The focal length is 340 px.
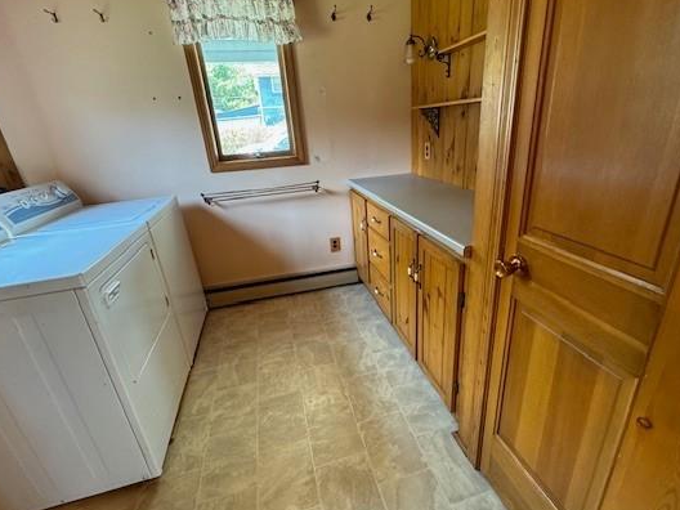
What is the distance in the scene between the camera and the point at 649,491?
63 cm

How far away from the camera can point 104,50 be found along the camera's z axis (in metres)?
2.07

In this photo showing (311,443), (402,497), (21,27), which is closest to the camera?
(402,497)

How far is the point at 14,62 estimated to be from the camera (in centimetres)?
199

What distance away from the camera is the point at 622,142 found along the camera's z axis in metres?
0.60

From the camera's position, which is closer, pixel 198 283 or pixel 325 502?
pixel 325 502

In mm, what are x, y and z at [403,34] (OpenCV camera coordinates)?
(462, -1576, 2366)

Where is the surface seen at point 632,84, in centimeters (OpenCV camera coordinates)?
(53, -31, 58)

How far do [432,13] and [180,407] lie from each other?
273cm

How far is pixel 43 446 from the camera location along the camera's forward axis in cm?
126

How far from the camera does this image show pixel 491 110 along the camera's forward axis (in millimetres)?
915

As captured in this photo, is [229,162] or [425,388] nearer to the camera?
[425,388]

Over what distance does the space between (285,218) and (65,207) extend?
1.33m

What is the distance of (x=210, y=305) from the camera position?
272 cm

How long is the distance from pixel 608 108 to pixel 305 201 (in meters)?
2.16

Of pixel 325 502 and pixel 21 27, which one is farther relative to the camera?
pixel 21 27

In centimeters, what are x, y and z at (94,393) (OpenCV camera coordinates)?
(-85, 49, 123)

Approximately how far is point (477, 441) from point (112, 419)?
1.37 meters

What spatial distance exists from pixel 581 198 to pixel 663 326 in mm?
291

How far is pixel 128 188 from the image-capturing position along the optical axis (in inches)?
92.3

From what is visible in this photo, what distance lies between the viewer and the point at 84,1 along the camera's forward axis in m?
1.98

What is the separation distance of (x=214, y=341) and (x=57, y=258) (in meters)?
1.21

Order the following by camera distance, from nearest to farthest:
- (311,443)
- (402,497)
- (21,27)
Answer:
(402,497) < (311,443) < (21,27)
